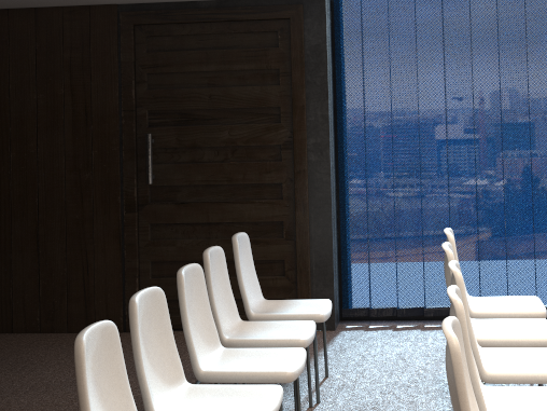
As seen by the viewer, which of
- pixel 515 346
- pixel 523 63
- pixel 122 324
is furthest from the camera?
pixel 122 324

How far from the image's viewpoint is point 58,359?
21.7 feet

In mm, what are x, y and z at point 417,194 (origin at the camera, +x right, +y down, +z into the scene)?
(1083, -82, 7117)

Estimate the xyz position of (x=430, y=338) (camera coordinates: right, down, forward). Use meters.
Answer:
(1.10, 0.91, 6.72)

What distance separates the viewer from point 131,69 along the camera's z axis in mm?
7137

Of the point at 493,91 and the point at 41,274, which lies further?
the point at 41,274

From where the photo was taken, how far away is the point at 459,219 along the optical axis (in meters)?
7.06

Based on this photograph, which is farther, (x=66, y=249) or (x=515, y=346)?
(x=66, y=249)

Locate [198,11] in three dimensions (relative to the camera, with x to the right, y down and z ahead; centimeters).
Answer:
(-56, -145, 701)

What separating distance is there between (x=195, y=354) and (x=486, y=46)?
371 centimetres

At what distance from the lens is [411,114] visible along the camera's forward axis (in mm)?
7059

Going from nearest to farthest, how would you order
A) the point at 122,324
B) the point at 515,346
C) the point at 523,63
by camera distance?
1. the point at 515,346
2. the point at 523,63
3. the point at 122,324

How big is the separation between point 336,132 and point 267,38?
0.91 metres

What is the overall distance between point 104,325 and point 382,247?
160 inches

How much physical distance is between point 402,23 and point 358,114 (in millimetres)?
772

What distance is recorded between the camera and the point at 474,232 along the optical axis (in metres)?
7.06

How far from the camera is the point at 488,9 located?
6.88 metres

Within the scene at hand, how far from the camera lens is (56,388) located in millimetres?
5919

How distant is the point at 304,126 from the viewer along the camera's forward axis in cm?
695

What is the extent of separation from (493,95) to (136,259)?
2.94 meters

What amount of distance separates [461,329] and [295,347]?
1.32 m

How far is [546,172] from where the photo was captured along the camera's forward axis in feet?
22.7
